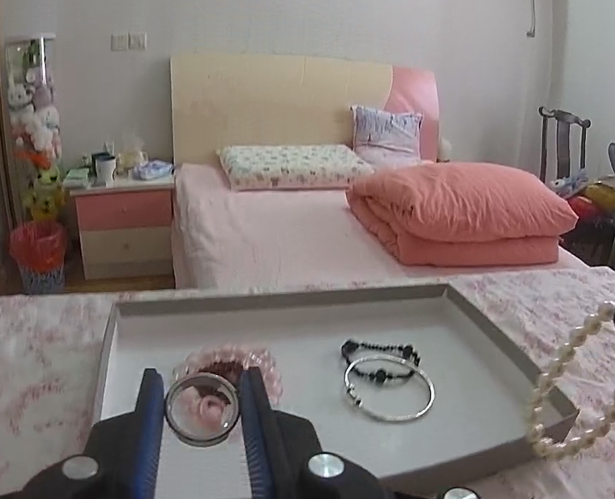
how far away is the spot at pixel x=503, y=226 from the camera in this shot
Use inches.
51.4
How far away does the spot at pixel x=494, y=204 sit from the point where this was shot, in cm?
131.2
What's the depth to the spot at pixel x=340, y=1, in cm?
215.9
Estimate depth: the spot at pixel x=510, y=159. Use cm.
291.6
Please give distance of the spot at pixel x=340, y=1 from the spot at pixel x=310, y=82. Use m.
0.516
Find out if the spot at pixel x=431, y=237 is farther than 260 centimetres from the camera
No
